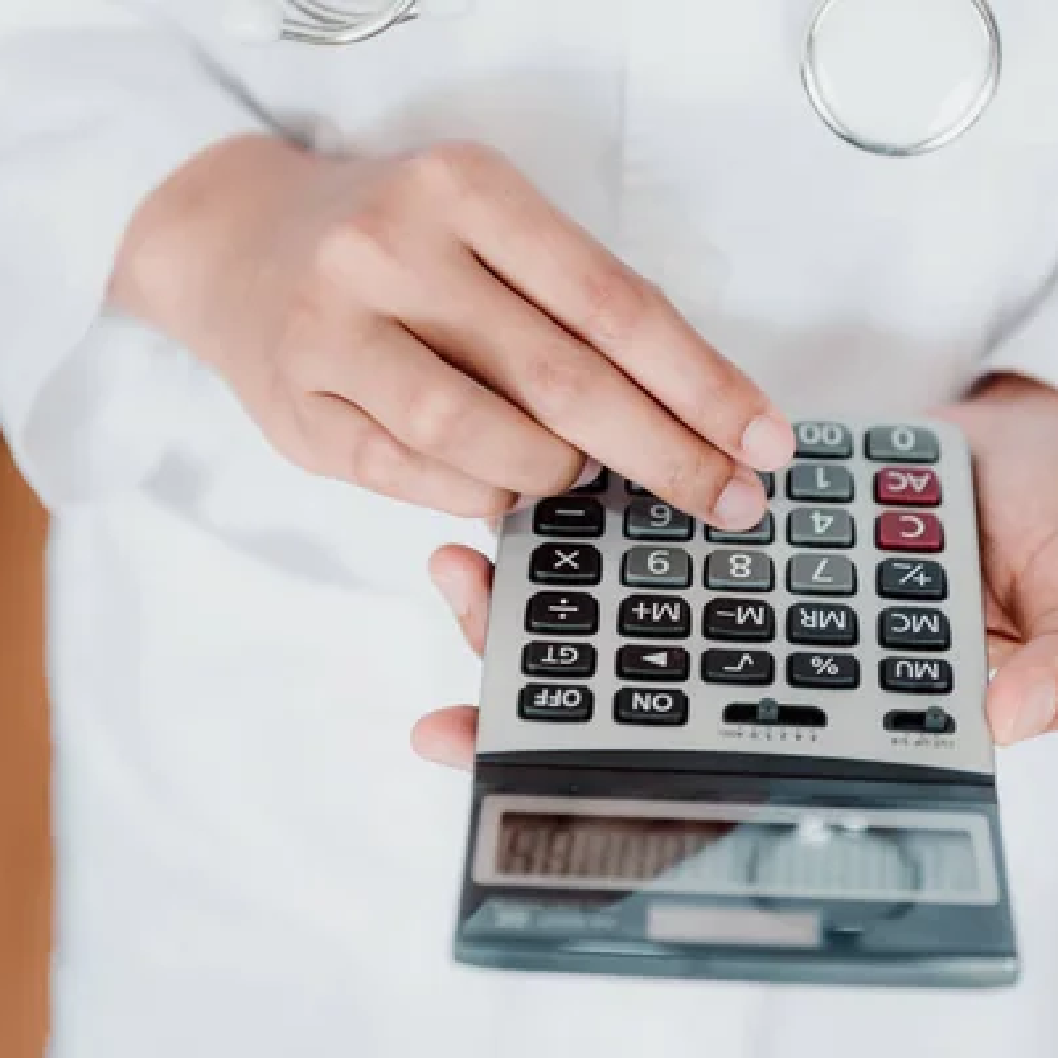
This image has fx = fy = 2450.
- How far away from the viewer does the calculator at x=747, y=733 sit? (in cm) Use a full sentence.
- From the lens, the calculator at x=747, y=733 is about 47.7 centimeters away.
